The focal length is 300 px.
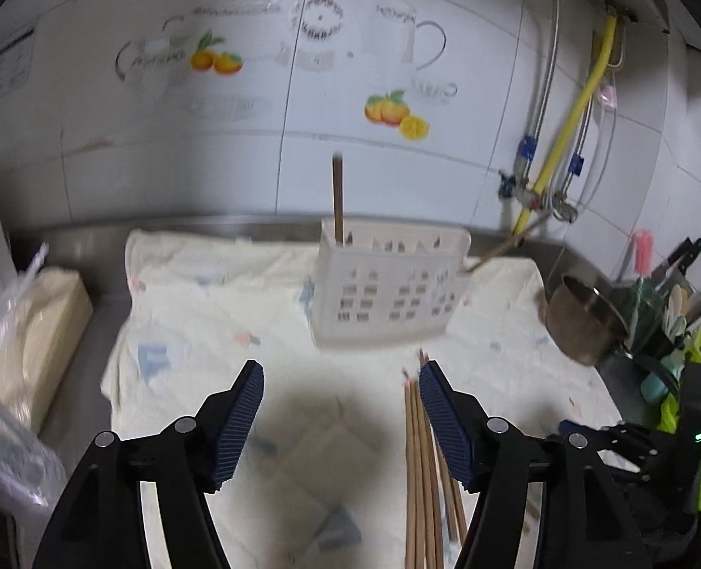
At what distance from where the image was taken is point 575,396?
1.108 feet

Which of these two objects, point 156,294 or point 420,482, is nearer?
point 420,482

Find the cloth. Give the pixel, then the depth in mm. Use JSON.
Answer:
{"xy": [224, 306], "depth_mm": 365}

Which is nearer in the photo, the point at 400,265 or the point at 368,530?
the point at 368,530

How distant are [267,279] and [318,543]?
32.0cm

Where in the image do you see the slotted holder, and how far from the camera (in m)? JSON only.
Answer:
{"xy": [386, 286], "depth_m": 0.313}

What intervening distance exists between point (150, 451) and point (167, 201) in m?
0.371

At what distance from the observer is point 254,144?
329mm

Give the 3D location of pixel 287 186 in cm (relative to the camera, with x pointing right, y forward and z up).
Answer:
(-8.3, 37.6, 13.1)

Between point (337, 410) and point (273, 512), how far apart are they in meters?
0.127

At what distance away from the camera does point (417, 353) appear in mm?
374

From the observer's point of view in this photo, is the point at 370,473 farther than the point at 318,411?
No

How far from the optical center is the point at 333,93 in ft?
1.032

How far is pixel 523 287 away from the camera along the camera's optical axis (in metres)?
0.547

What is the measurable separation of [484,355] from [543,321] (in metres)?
0.209

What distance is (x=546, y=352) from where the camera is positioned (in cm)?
41.3

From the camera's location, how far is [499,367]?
14.70 inches

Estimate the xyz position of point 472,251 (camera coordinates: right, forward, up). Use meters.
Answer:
(0.216, 0.497, 0.058)

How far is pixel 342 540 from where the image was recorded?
0.175 m
